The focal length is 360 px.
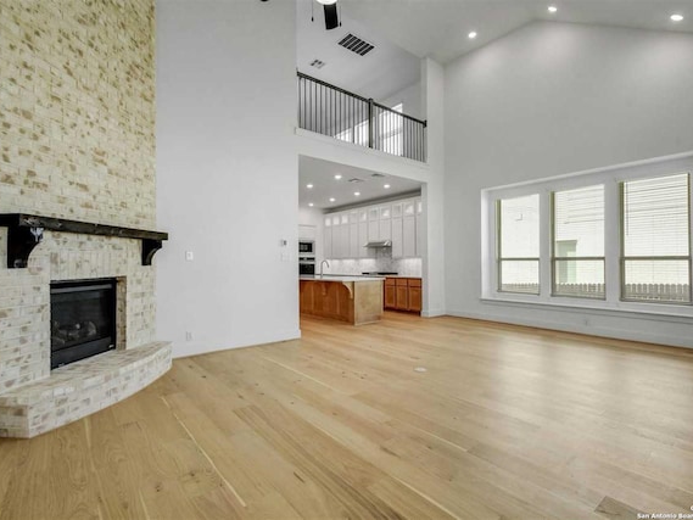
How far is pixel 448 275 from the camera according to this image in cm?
751

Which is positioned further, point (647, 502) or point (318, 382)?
point (318, 382)

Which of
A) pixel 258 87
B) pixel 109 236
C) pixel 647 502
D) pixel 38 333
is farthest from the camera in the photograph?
pixel 258 87

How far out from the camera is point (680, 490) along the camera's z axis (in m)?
1.72

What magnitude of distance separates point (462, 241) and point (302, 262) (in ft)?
16.4

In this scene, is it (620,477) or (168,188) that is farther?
(168,188)

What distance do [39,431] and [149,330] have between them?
5.06 feet

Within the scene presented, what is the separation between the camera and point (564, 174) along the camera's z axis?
5730 mm

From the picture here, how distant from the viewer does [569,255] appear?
5876 mm

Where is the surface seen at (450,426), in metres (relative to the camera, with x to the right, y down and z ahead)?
(0.70, 1.13, 2.42)

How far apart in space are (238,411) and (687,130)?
618cm

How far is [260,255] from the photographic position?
16.3ft

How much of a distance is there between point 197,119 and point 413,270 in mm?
6413

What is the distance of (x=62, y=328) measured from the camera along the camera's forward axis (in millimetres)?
3084

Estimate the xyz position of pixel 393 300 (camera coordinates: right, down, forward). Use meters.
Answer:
(1.13, 0.95, 8.47)

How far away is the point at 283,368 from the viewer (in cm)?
383

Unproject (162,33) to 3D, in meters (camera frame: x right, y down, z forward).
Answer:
(-2.12, -2.61, 4.17)

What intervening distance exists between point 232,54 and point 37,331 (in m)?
3.88

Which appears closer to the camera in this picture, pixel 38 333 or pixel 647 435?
pixel 647 435

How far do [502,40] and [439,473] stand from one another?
7.36 meters

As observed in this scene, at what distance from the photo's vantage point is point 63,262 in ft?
9.64

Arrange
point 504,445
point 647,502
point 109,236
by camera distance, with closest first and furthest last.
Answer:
point 647,502 → point 504,445 → point 109,236

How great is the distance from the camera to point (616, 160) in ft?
16.8
